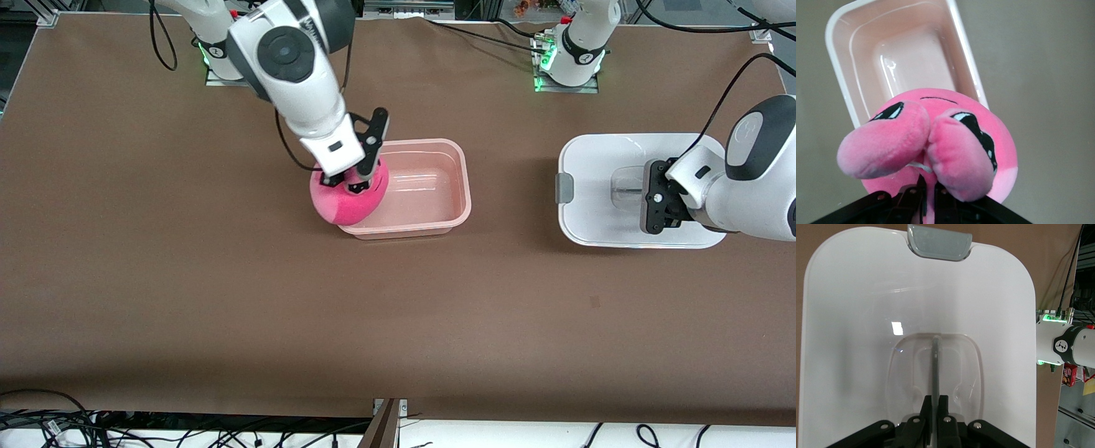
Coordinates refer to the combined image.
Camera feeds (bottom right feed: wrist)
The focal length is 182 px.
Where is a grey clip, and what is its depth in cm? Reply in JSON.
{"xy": [940, 243], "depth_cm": 18.2}
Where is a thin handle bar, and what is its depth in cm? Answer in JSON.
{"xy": [936, 359], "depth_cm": 17.4}
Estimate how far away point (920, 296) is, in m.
0.20
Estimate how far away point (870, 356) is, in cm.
18.6
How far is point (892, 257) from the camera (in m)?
0.18
